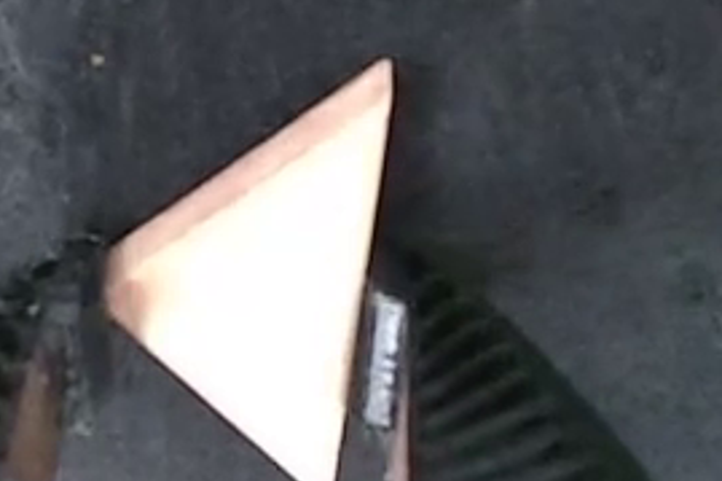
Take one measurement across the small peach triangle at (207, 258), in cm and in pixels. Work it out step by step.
Physical span ≈ 2.4 cm
Endpoints: (117, 245), (367, 283)
Span in pixels = √((367 − 117)² + (283 − 245)²) = 253 px
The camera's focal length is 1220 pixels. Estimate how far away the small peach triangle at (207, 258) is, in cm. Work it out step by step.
Depth = focal length × physical span / span in pixels = 1220 × 2.4 / 253 = 11.6 cm
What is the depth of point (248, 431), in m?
0.125
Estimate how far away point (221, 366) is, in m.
0.120
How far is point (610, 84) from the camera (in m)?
0.108
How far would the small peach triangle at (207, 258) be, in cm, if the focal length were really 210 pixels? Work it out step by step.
Depth = focal length × physical span / span in pixels = 210 × 2.4 / 253 = 2.0 cm
